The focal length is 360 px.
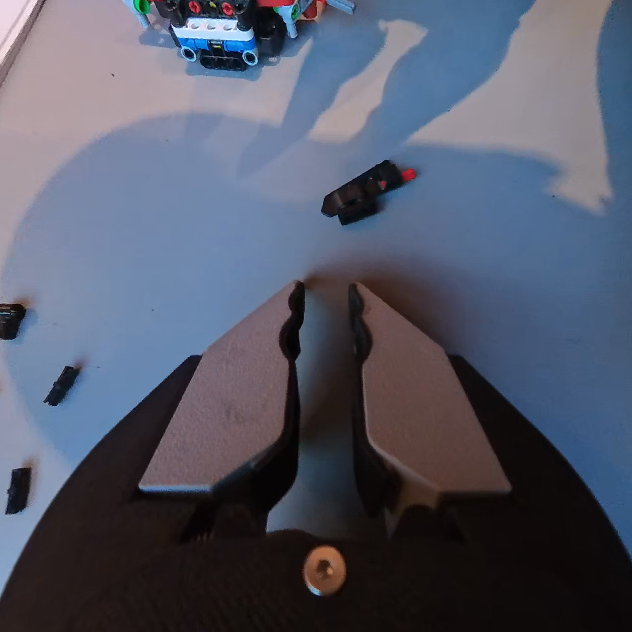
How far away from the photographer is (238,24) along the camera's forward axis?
0.551ft

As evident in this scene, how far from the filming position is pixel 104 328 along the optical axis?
160 millimetres

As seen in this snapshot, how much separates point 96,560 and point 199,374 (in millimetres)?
42

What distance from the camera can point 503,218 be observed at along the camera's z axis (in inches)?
6.21

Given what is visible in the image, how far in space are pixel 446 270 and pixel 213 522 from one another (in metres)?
0.13

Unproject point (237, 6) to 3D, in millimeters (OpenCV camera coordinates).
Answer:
(-35, -138, 164)

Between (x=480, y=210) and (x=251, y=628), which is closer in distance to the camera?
(x=251, y=628)

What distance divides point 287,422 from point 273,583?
3.1cm

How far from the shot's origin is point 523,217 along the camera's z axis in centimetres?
15.7

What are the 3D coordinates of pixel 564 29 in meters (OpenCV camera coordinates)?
(0.128, -0.146, 0.181)

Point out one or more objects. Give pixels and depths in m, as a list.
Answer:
- red pin (409, 175): 0.161 m

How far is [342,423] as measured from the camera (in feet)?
0.46

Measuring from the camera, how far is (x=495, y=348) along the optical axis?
0.471ft

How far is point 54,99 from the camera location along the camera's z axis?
0.641ft

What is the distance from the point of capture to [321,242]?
0.532ft

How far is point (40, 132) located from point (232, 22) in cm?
11.2

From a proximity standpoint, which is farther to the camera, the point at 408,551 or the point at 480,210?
the point at 480,210
